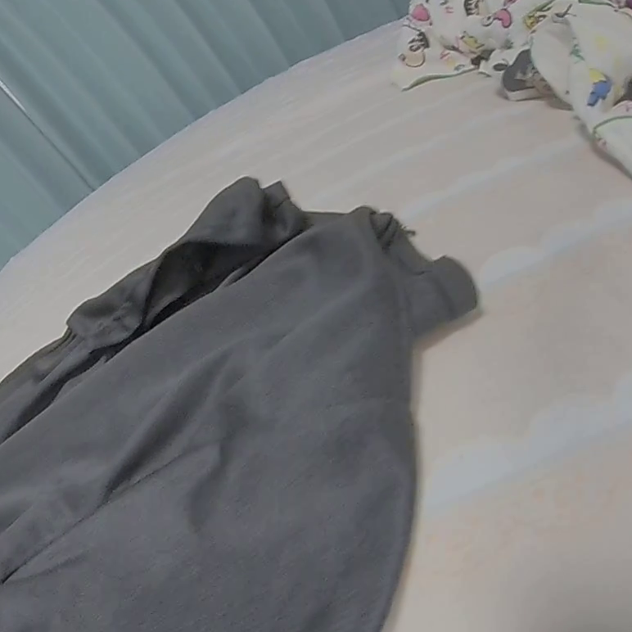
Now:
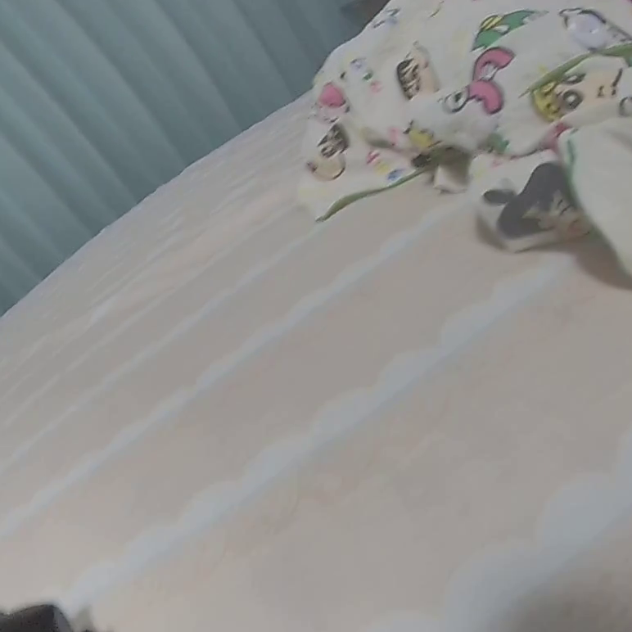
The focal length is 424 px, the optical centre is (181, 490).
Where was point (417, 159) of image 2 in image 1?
[474, 59]
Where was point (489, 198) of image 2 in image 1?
[496, 69]
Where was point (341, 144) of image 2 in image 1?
[424, 44]
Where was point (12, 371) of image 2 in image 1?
[145, 196]
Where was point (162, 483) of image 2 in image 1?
[299, 191]
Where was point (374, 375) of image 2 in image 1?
[423, 141]
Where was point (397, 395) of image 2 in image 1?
[433, 145]
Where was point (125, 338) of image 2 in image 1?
[259, 154]
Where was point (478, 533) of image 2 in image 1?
[462, 172]
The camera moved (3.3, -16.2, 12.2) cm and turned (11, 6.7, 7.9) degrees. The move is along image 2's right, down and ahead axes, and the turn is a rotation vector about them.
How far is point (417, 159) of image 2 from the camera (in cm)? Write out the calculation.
Same point in image 1: (474, 59)
Lens distortion: too large to triangulate
Estimated depth ≈ 19.7 cm
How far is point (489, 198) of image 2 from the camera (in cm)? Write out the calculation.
Same point in image 1: (496, 69)
Lens distortion: too large to triangulate
Estimated depth ≈ 12.2 cm
